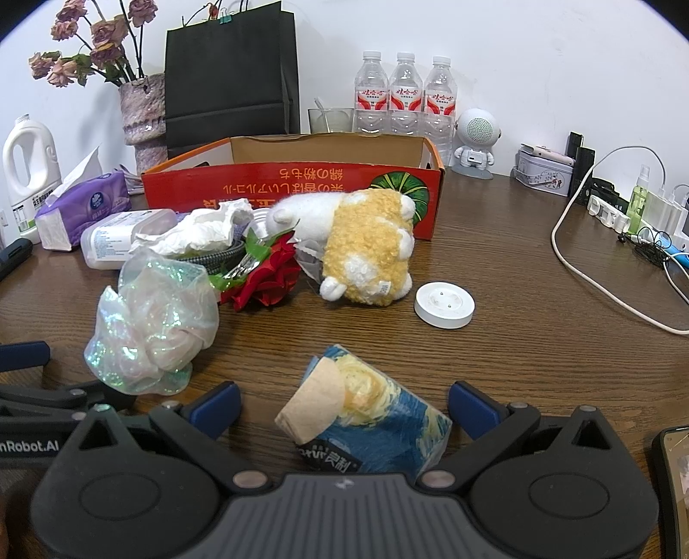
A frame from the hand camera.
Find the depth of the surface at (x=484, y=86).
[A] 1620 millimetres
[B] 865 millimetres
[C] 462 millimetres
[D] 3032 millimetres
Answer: [C] 462 millimetres
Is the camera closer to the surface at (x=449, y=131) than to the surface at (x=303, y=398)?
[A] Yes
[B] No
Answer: [B] No
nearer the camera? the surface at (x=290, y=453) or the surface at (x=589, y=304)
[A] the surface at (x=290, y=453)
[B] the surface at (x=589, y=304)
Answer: [A] the surface at (x=290, y=453)
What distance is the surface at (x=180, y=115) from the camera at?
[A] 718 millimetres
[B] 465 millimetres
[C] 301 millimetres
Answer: [B] 465 millimetres
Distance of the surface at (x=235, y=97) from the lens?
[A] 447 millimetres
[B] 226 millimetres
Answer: [A] 447 millimetres
